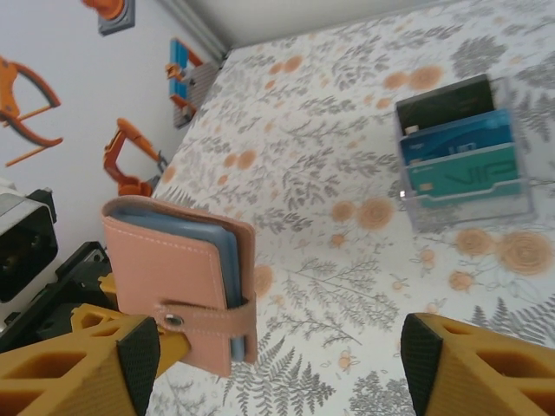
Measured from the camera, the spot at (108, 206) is 16.9 cm away.
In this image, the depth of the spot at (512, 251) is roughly 30.0 cm.
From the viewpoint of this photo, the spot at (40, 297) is 20.2 cm away.
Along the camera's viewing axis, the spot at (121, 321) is 8.5 cm out.
